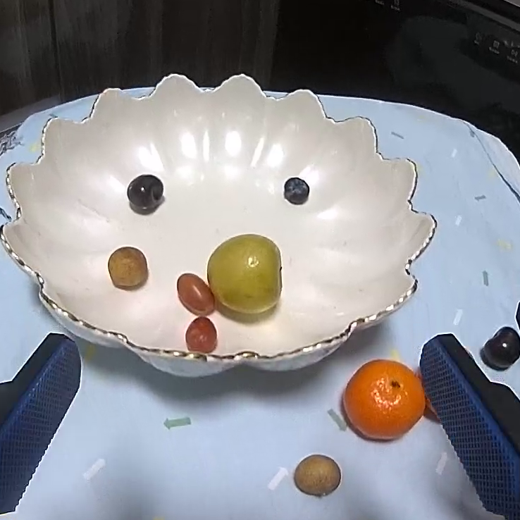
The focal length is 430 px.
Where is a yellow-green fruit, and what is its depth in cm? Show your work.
Position in the image: (245, 266)
Endpoints: (244, 234), (244, 313)
Apparent size = 313 − 234 = 79 px
True size ≈ 4.6 cm
Depth = focal length × true size ÷ apparent size = 430 × 4.6 ÷ 79 = 25.0 cm
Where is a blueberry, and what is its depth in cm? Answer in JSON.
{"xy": [296, 190], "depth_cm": 35.0}
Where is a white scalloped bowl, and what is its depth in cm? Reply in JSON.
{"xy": [221, 149], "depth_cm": 38.0}
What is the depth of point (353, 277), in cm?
28.7
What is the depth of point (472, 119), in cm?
54.5
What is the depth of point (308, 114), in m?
0.37
